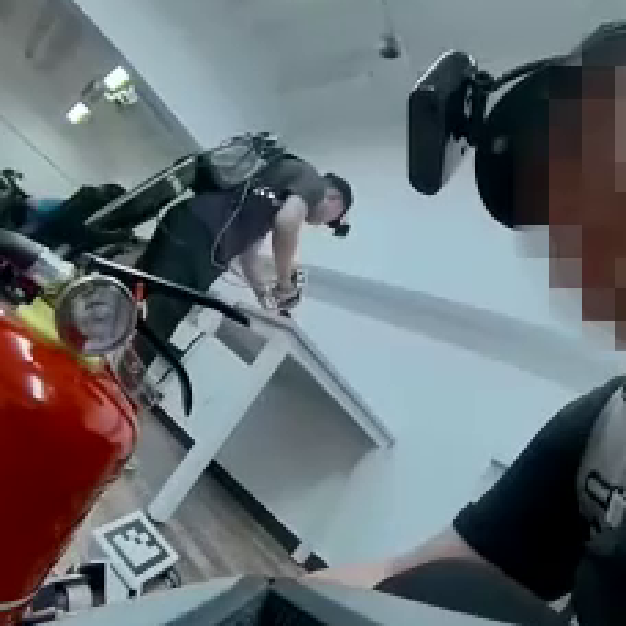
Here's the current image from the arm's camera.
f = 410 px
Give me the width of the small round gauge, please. 3.5 centimetres.
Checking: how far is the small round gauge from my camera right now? 17.6 centimetres.
